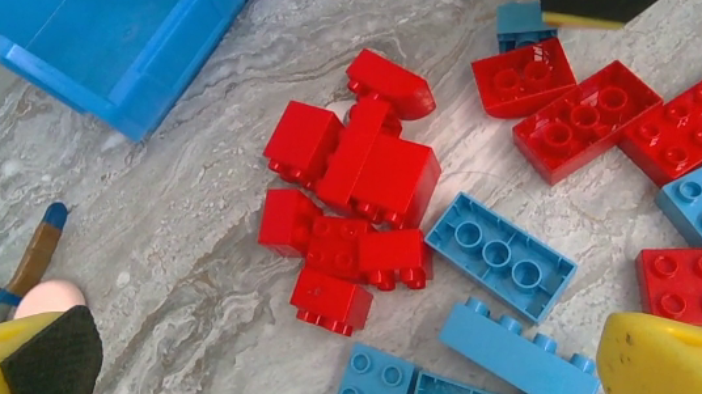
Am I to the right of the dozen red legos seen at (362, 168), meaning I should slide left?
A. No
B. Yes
A.
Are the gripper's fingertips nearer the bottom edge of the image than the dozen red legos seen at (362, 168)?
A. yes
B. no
A.
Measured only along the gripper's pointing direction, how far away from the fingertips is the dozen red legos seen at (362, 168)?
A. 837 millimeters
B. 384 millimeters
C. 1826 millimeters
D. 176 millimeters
D.
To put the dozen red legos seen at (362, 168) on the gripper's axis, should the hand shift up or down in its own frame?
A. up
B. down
B.
